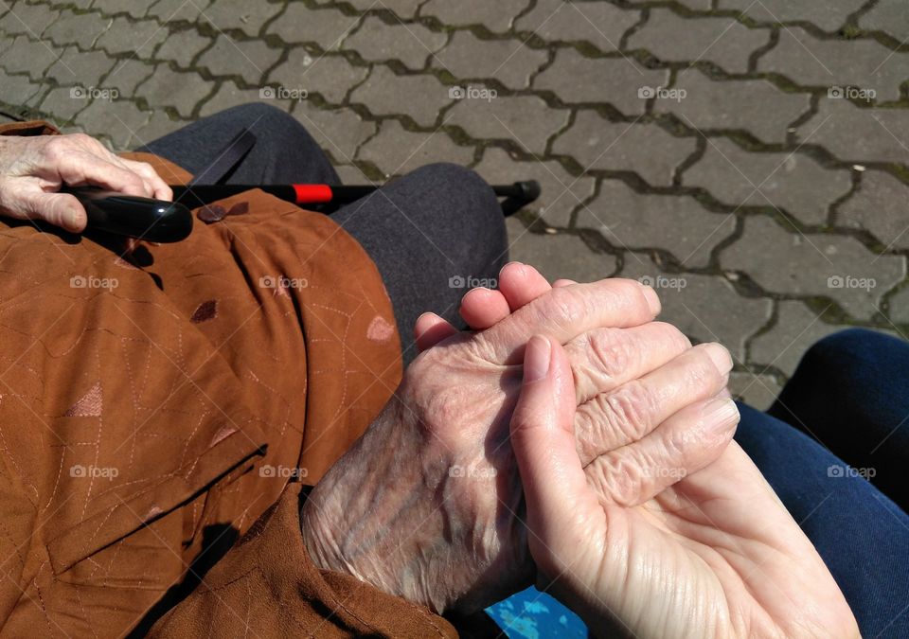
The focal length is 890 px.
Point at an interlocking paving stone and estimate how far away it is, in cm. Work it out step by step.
Position in the image: (769, 181)
Edge pixels: (687, 169), (845, 194)
Size in pixels = sqrt((845 - 687)**2 + (194 - 169)**2) = 160 px
Physical size ~ 23.9 cm
Distance from the camera = focal length * physical size / size in pixels = 890 * 23.9 / 160 = 132.9 cm
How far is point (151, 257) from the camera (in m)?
0.851
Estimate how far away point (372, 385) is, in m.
0.855
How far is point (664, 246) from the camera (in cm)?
134.4
